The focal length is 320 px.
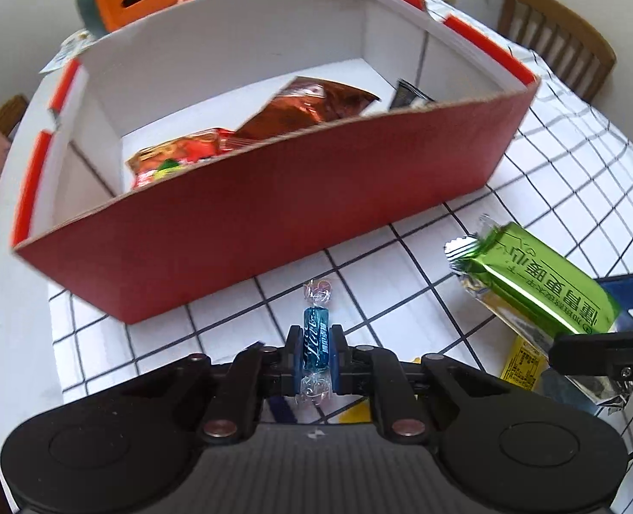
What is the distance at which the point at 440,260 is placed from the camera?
199 mm

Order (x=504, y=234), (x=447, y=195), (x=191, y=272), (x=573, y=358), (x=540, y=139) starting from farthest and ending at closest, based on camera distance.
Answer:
1. (x=540, y=139)
2. (x=447, y=195)
3. (x=191, y=272)
4. (x=504, y=234)
5. (x=573, y=358)

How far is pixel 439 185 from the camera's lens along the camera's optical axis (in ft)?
0.616

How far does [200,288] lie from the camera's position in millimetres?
180

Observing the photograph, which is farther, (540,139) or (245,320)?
(540,139)

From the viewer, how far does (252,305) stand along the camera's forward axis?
0.189 m

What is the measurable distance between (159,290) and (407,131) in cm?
14.7

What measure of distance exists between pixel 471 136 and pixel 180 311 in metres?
0.196

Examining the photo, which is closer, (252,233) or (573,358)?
(573,358)

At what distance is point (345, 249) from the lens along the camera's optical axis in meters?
0.204

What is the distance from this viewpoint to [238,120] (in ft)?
0.863

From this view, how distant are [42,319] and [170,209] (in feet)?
0.642

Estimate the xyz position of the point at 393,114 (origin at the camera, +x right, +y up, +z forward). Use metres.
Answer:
(0.029, 0.053, 0.108)

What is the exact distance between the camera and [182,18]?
0.200m

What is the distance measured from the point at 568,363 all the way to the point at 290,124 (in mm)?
204

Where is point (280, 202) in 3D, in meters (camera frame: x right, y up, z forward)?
(-0.015, 0.023, 0.136)

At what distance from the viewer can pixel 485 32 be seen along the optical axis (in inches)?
14.04

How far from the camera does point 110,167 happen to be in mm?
221

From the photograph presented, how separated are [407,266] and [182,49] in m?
0.262

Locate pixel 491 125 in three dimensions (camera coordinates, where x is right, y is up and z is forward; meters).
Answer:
(0.092, 0.069, 0.140)

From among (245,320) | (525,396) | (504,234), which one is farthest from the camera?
(245,320)

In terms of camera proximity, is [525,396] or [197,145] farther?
[197,145]

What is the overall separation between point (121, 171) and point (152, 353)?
0.169 meters
